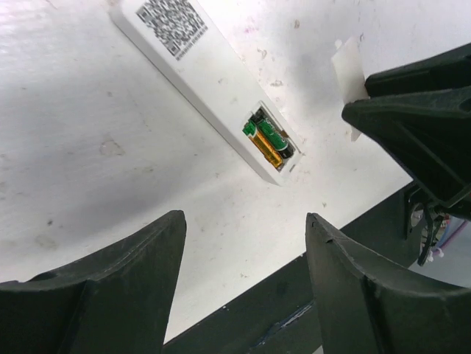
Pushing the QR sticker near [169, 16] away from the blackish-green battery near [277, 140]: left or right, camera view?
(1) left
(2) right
(1)
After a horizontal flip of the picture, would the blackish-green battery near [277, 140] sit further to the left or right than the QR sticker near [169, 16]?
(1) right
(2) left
(2)
